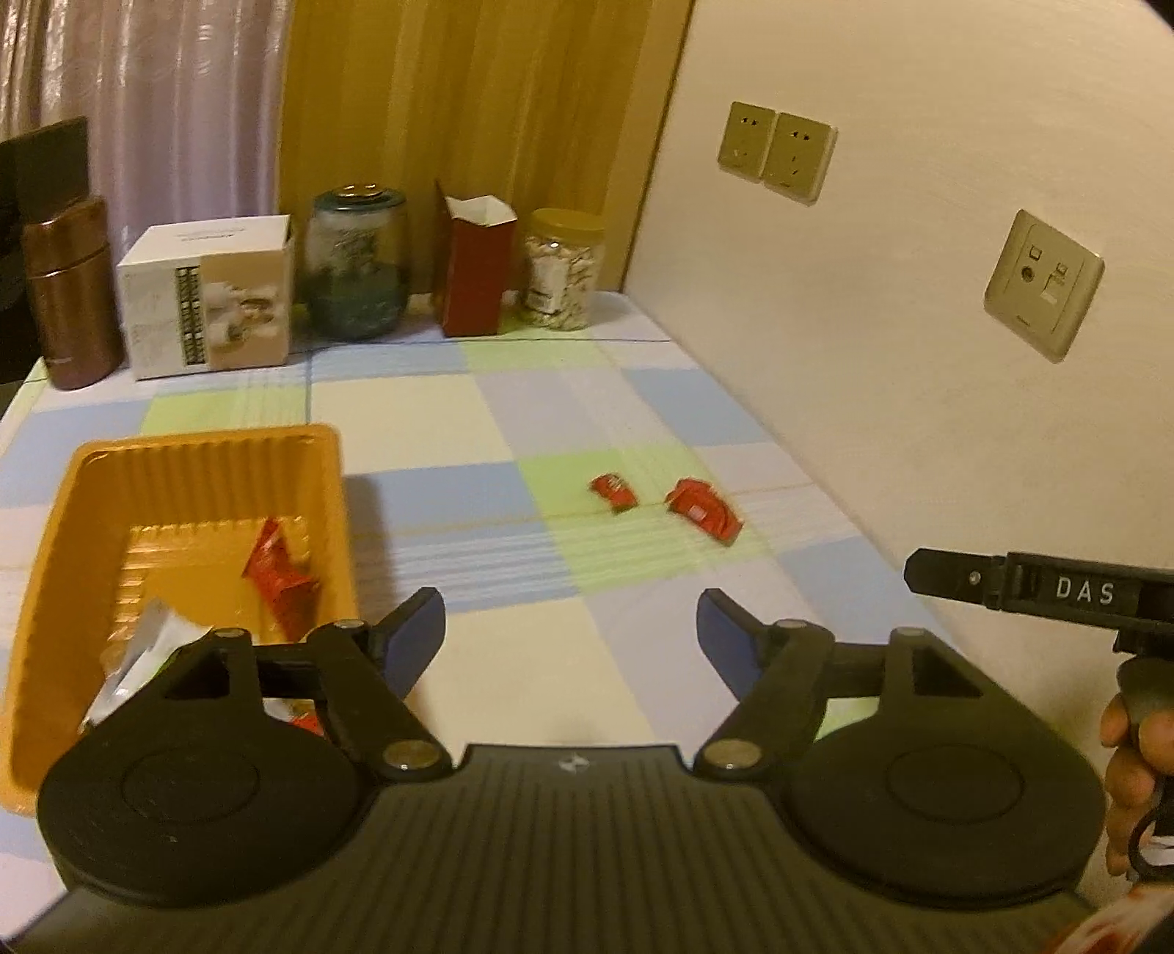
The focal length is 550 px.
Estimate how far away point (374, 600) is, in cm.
33.4
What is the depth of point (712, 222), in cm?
62.9
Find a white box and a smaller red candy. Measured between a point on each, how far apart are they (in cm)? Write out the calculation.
White box: pixel (205, 293), depth ≈ 43.4 cm
Smaller red candy: pixel (613, 488), depth ≈ 44.4 cm
Difference across the image ≈ 43.8 cm
Depth difference = 44.4 - 43.4 = 1.0 cm
Total distance = √(difference across the image² + depth difference²) = √(43.8² + 1.0²) = 43.8 cm
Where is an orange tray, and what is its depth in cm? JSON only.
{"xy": [165, 518], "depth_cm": 32.8}
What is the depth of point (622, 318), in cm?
75.2
